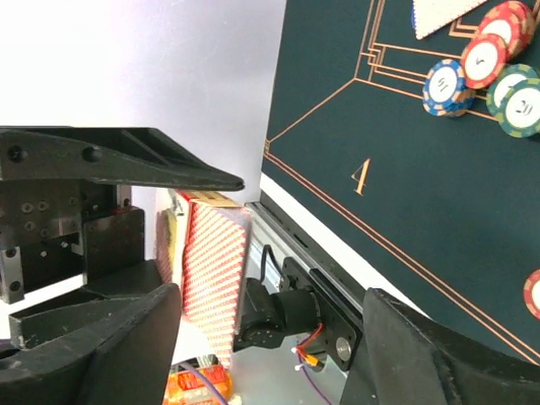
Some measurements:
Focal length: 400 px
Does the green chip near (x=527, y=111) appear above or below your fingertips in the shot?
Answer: above
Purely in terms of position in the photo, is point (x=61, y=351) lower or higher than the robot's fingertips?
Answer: lower
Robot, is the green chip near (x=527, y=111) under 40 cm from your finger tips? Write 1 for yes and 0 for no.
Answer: 1
